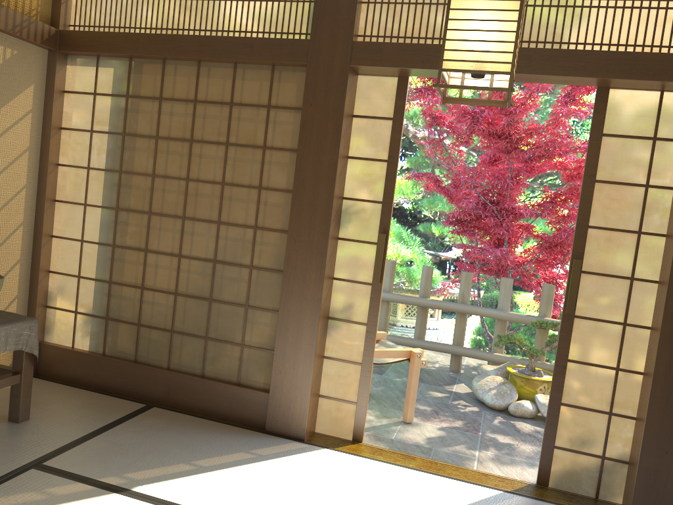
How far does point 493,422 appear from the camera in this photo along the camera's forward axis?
15.0 ft

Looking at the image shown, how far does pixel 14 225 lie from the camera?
3845 mm

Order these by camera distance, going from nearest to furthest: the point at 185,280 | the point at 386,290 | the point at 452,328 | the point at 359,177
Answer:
the point at 359,177 → the point at 185,280 → the point at 386,290 → the point at 452,328

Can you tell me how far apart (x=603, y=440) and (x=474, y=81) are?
7.49ft

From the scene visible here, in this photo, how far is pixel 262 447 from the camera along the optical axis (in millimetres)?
3332

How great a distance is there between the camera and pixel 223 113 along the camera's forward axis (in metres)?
3.67

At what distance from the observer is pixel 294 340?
3.49m

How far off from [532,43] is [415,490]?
2451mm

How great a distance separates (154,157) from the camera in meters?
3.81

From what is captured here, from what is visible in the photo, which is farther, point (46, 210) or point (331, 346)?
point (46, 210)

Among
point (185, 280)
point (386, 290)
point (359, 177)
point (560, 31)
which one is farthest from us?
point (386, 290)

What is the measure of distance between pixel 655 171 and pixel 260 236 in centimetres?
225

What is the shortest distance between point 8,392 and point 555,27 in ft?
12.8

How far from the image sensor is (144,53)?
3.71 meters

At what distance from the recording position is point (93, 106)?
3.93 m

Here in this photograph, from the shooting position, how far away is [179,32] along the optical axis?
3.73 meters

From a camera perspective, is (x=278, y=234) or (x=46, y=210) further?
(x=46, y=210)

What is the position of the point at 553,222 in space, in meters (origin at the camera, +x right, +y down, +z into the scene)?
(2.44, -0.34, 6.56)

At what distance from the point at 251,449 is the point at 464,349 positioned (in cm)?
311

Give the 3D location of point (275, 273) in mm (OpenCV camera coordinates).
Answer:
(-377, 132, 3611)

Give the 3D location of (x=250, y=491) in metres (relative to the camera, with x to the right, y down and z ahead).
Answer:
(-0.41, 1.16, 2.82)

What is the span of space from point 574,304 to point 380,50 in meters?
1.77

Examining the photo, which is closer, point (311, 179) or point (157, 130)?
point (311, 179)
